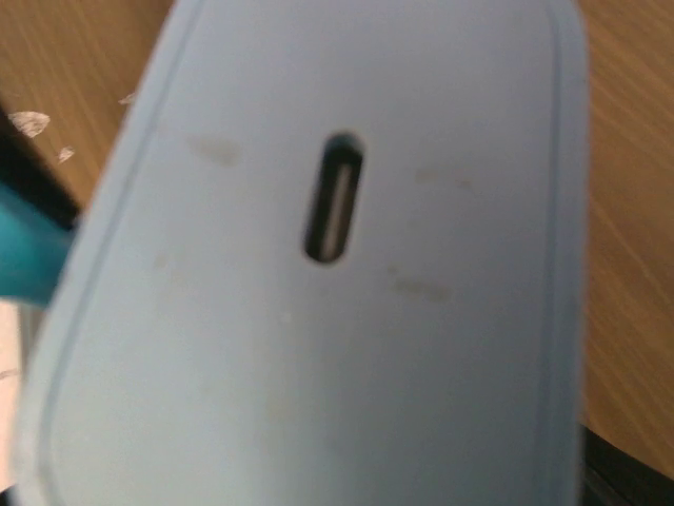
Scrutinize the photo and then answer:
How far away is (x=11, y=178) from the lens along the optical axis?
89 mm

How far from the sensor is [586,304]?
0.146 metres

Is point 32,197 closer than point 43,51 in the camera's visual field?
Yes

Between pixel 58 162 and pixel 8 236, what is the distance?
137 mm

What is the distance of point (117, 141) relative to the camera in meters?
0.189

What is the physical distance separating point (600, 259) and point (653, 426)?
58mm

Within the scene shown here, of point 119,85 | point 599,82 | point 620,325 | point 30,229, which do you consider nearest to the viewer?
point 30,229

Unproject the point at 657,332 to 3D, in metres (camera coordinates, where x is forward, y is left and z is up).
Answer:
(0.143, -0.112, -0.027)

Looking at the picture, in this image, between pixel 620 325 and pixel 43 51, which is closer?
pixel 620 325

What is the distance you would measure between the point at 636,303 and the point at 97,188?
0.223 m

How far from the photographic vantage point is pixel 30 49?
21.3 cm

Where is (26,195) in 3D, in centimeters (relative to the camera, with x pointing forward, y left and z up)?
(9.0, 6.9, 1.3)

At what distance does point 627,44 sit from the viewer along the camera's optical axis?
0.182m

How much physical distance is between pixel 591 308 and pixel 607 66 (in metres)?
0.110

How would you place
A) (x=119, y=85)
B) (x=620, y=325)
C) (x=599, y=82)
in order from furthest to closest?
(x=119, y=85) → (x=599, y=82) → (x=620, y=325)

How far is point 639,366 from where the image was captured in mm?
140

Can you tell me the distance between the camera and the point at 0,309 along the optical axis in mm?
134

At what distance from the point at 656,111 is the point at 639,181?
0.116 ft

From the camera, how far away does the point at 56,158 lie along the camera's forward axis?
19.0 cm

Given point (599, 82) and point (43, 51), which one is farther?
point (43, 51)

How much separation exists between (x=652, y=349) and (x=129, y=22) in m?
0.277

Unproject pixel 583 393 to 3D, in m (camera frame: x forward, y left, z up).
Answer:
(0.138, -0.083, -0.047)

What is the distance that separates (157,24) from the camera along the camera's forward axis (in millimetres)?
211
